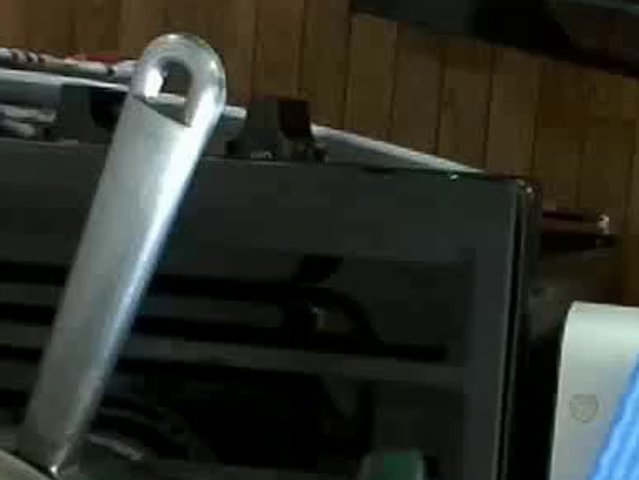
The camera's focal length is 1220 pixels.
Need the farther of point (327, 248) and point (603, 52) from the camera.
point (603, 52)
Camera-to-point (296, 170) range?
approx. 51.3 cm
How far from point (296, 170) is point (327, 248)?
approx. 3.4 cm
